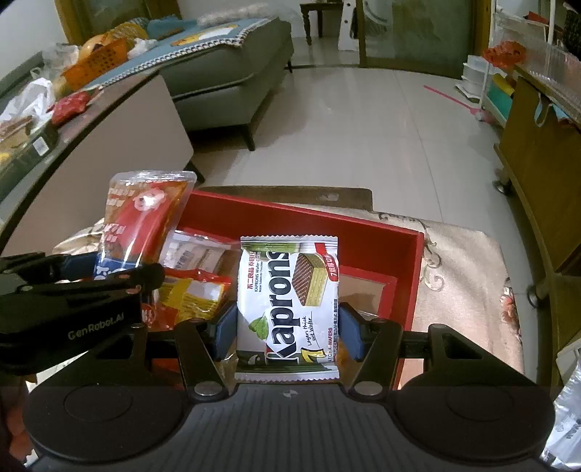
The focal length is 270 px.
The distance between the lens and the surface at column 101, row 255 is 6 inches.
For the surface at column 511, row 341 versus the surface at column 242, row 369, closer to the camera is the surface at column 242, row 369.
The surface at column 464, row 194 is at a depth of 25 inches.
